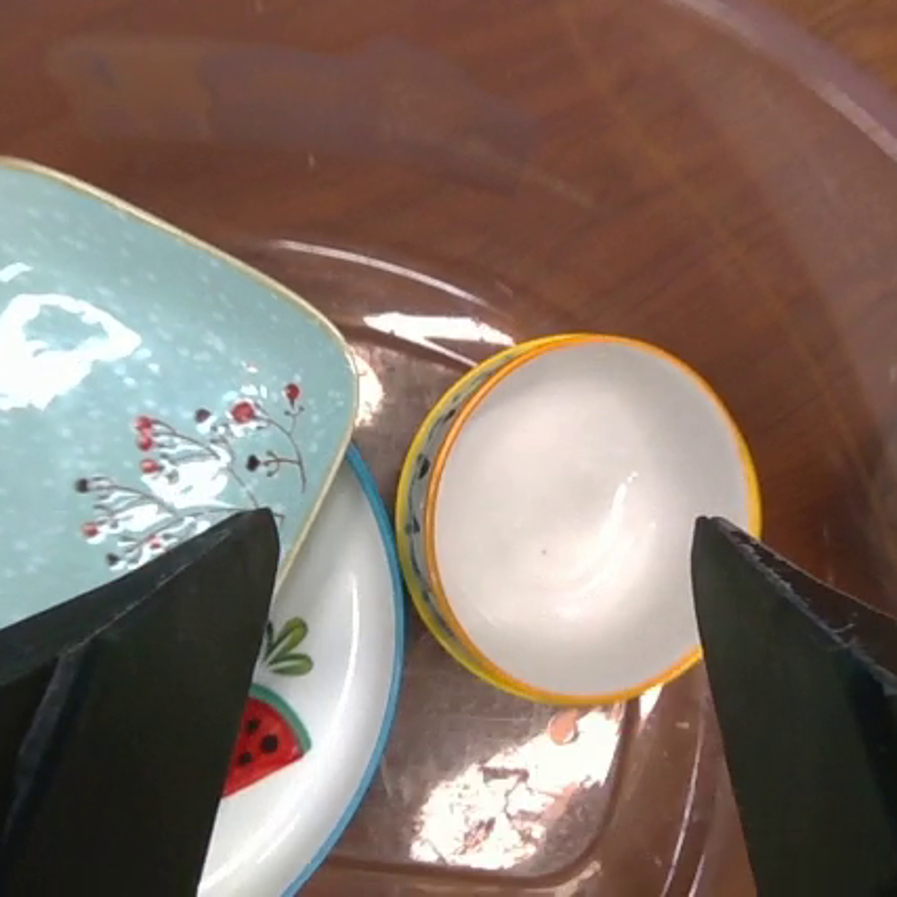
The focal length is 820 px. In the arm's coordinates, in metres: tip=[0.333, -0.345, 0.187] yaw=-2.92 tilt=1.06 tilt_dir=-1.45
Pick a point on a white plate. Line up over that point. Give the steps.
White plate: pixel (282, 824)
Spot straight below the gripper: (437, 548)
Offset right in the image ≈ -0.041 m
Offset up in the image ≈ -0.082 m
Image right, in the arm's axes = (cos(yaw), sin(yaw)) = (cos(-2.92), sin(-2.92)) = (-0.976, -0.220)
Image up, in the arm's axes = (-sin(yaw), cos(yaw)) = (0.220, -0.976)
Move = offset right * image right + offset up * image up = -0.041 * (-0.976, -0.220) + (-0.082) * (0.220, -0.976) = (0.022, 0.089) m
Goal = tip + move = (0.333, -0.345) + (0.022, 0.089) = (0.355, -0.256) m
Distance to move = sqrt(0.022^2 + 0.089^2) = 0.092 m
Lined up before the move (within 0.02 m)? 0.092 >= 0.02, so no
